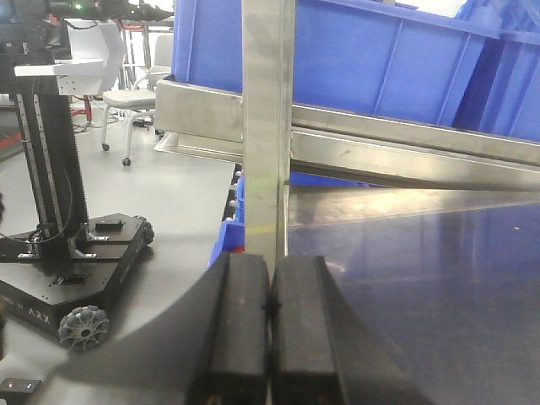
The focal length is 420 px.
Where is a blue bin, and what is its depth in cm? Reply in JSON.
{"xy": [501, 100], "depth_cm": 61.9}
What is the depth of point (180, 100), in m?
0.595
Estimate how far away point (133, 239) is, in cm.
165.8
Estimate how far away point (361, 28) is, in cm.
59.0
